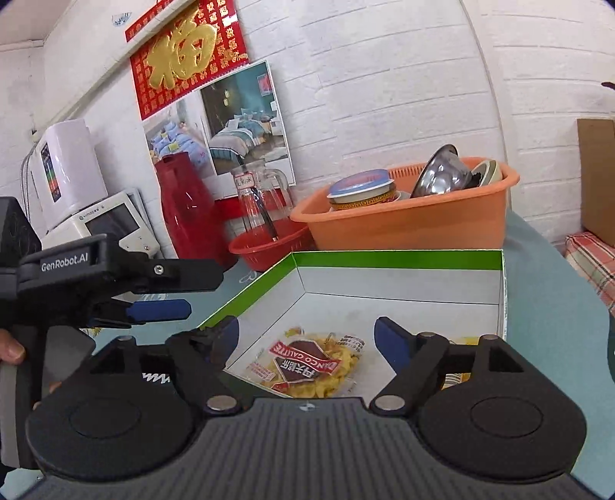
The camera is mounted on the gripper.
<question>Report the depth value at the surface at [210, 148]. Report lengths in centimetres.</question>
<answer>61.8 centimeters.</answer>
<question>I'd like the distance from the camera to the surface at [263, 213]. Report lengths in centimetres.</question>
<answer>58.6 centimeters.</answer>
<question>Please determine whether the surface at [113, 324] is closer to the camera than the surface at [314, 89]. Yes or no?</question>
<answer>Yes.</answer>
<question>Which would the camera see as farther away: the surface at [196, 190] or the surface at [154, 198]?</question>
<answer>The surface at [154, 198].</answer>
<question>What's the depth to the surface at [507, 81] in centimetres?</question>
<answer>39.6 centimeters.</answer>
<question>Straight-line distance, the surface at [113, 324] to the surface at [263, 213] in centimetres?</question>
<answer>42.6 centimeters.</answer>
